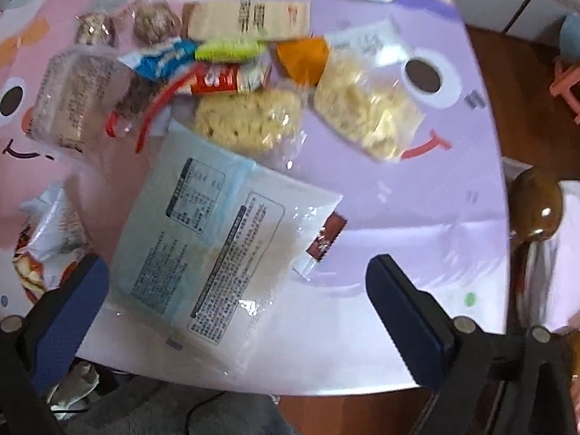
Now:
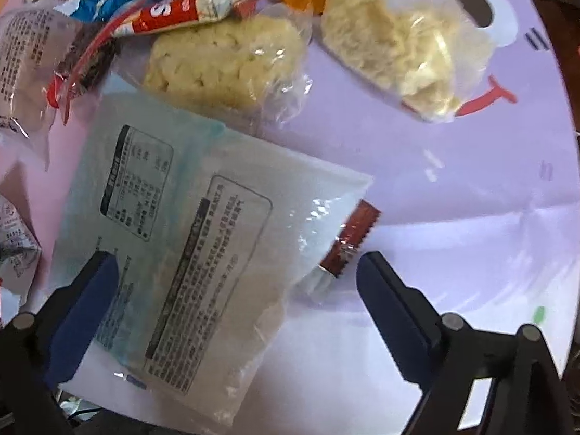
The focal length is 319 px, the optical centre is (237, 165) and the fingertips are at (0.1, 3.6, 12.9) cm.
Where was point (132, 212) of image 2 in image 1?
[191, 214]
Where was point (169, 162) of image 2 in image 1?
[221, 183]
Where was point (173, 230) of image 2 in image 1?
[221, 226]
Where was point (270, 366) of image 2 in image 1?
[274, 326]
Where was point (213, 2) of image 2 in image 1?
[248, 80]
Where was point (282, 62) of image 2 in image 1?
[289, 123]
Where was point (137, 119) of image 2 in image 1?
[196, 154]
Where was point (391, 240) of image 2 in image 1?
[354, 239]
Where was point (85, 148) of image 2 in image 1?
[152, 170]
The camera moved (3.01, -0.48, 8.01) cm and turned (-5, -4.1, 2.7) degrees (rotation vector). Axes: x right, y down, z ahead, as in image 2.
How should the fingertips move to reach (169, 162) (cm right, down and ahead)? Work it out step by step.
In image 1: (221, 183)
Lens distortion: small
Corrected for the turn = (221, 183) rotated by (5, 4.1, -2.7) degrees = (244, 155)
Parallax in x = 244 - 169 = 75 px
Pixels from centre = 244 - 237 = 7 px
Depth = (focal length * move right - pixels from centre * move ahead) / parallax = (319 * 3.01 - 7 * 8.01) / 75 = (960.19 - 56.07) / 75 = 904.12 / 75 = 12.1 cm
Right of the camera = (x - centre x) * depth / focal length = (169 - 237) * 12.1 / 319 = -2.6 cm
Down from the camera = (y - centre y) * depth / focal length = (162 - 165) * 12.1 / 319 = -0.1 cm
Offset = (right, down, depth) - fingertips = (-2.6, -0.1, 12.1) - (0.1, 3.6, 12.9) = (-2.7, -3.7, -0.8) cm
Between the fingers? no
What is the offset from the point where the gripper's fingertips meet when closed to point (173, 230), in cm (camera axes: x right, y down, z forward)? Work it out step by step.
In image 1: (221, 226)
Lens distortion: small
Corrected for the turn = (221, 226) rotated by (5, 4.1, -2.7) degrees = (246, 198)
Parallax in x = 246 - 173 = 73 px
Pixels from centre = 246 - 237 = 9 px
Depth = (focal length * move right - pixels from centre * move ahead) / parallax = (319 * 3.01 - 9 * 8.01) / 73 = (960.19 - 72.09) / 73 = 888.1 / 73 = 12.2 cm
Right of the camera = (x - centre x) * depth / focal length = (173 - 237) * 12.2 / 319 = -2.4 cm
Down from the camera = (y - centre y) * depth / focal length = (230 - 165) * 12.2 / 319 = 2.5 cm
Offset = (right, down, depth) - fingertips = (-2.4, 2.5, 12.2) - (0.1, 3.6, 12.9) = (-2.5, -1.1, -0.7) cm
Between the fingers? maybe
